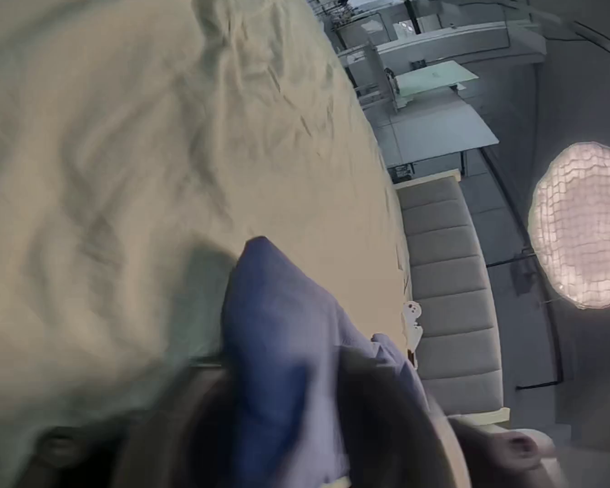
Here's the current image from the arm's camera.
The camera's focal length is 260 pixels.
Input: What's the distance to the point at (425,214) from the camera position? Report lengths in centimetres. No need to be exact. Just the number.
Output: 115
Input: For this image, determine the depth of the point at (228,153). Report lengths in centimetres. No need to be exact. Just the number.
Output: 19
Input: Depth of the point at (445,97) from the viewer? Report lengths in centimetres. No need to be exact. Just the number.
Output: 324
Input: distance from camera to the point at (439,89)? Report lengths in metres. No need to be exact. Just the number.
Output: 3.45
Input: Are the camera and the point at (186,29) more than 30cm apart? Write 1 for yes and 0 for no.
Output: 0
